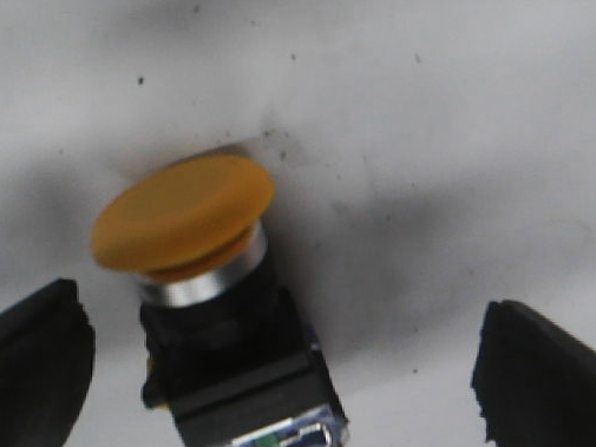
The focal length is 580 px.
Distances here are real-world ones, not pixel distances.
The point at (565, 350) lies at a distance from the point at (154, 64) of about 3.8 inches.
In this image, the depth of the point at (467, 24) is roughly 5.3 inches.
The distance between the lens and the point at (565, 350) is 3.3 inches.
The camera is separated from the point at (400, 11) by 5.1 inches.
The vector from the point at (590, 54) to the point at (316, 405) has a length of 4.2 inches.
